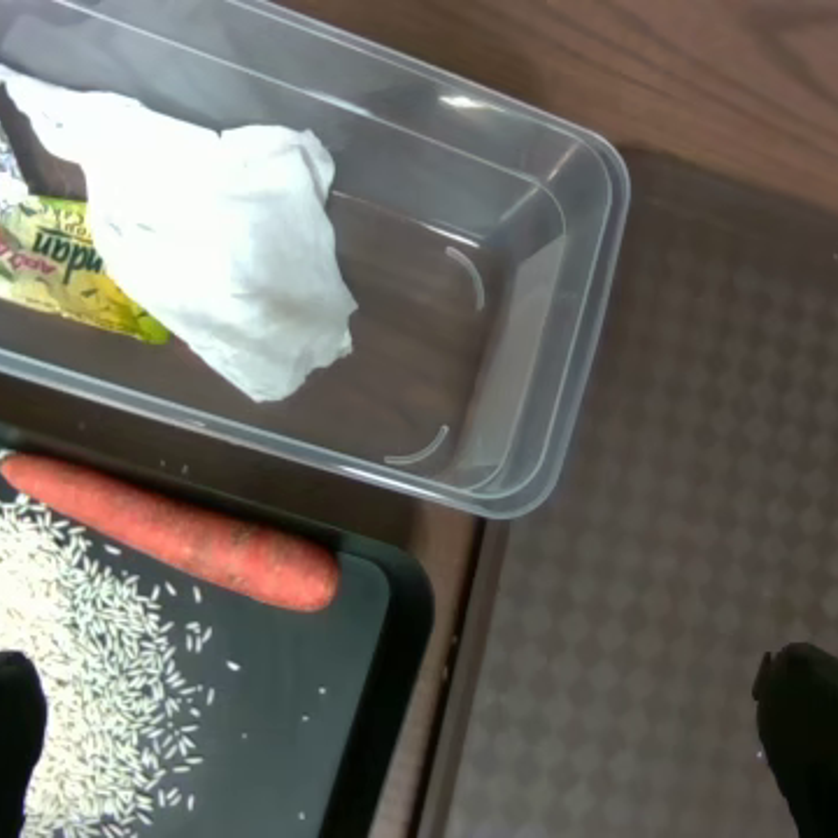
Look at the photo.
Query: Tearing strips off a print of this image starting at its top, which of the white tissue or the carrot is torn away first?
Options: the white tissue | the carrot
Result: the white tissue
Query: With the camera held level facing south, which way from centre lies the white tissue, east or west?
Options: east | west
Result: east
